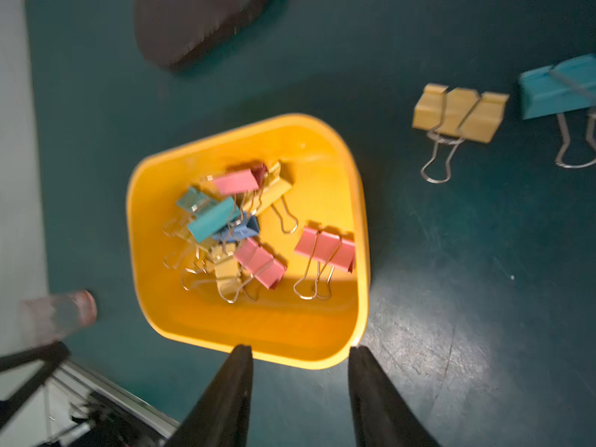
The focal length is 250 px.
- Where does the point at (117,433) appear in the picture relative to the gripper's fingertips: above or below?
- Below.
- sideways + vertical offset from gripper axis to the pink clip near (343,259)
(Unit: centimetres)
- 4.3 cm to the right / 3.9 cm down.
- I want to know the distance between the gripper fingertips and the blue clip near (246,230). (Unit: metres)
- 0.178 m.
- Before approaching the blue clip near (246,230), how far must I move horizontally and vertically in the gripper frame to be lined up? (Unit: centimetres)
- 4.9 cm to the left / 3.8 cm down.
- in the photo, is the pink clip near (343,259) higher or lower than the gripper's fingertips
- Higher.
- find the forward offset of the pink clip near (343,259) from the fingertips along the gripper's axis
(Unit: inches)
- 4.7 in.
